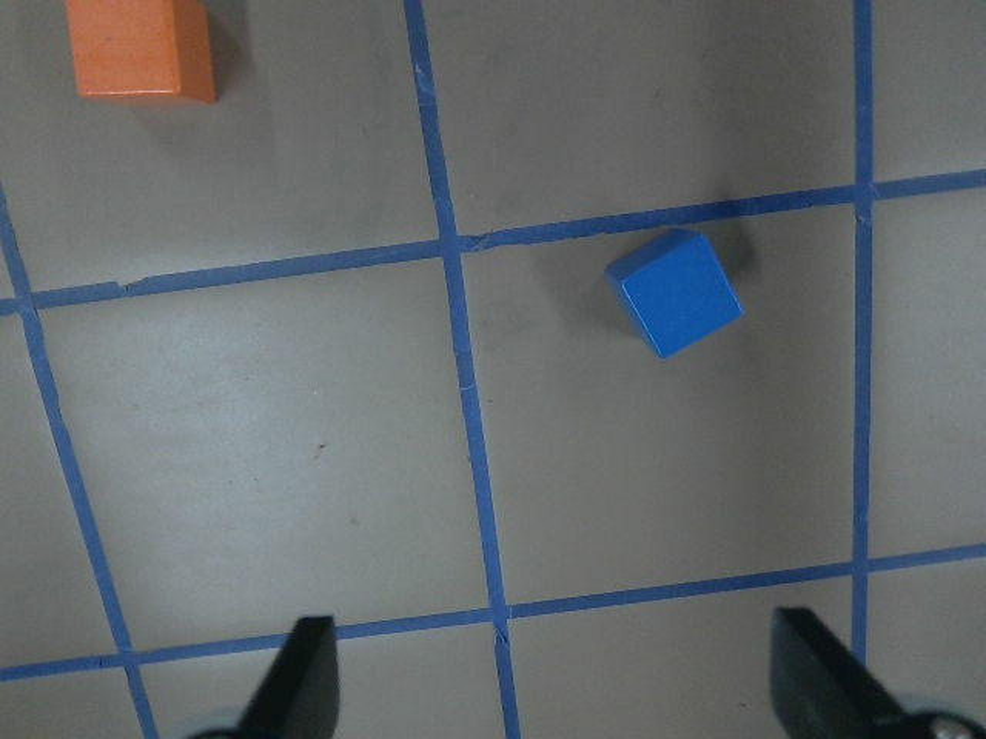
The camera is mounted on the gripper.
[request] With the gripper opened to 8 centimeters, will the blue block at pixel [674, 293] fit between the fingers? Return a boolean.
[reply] true
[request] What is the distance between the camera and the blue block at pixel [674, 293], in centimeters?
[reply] ~36.5 centimeters
